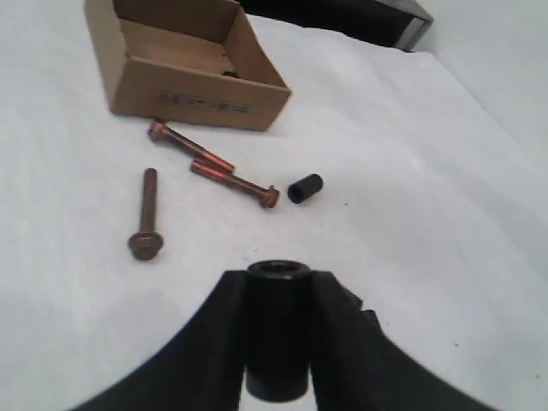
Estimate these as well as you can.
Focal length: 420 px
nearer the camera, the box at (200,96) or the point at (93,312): the point at (93,312)
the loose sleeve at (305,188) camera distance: 14.3 inches
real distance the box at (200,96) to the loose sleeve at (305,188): 4.6 inches
